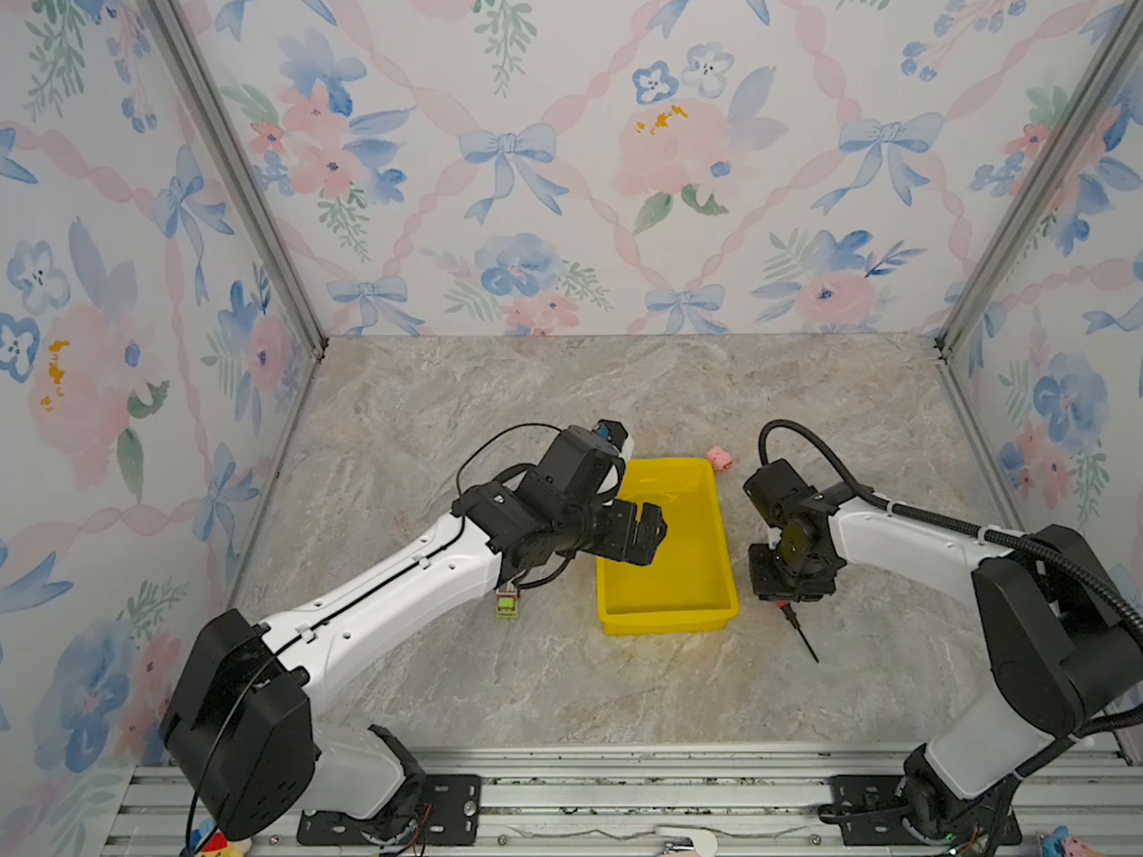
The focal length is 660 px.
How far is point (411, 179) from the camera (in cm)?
101.3
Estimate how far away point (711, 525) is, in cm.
91.4
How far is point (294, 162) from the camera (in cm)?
98.5
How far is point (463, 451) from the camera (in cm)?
107.3
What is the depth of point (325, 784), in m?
0.540
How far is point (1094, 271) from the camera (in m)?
0.914
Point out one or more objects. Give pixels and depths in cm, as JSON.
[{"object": "small green grey toy", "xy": [508, 596], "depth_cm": 88.9}, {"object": "blue pink small toy", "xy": [1058, 848], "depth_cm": 70.6}, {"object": "aluminium front rail frame", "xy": [618, 820], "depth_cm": 75.9}]
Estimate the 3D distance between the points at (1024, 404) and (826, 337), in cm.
33.6
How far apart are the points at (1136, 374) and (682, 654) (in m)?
0.676
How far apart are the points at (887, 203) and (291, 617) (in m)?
1.003
